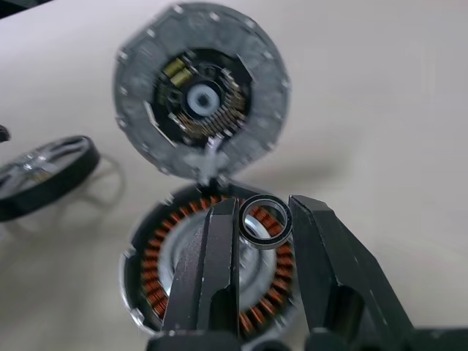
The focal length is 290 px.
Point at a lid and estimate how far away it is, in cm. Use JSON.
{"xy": [202, 80], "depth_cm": 15.1}
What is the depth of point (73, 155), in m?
0.197
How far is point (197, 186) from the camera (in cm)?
17.2
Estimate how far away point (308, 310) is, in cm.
7.7
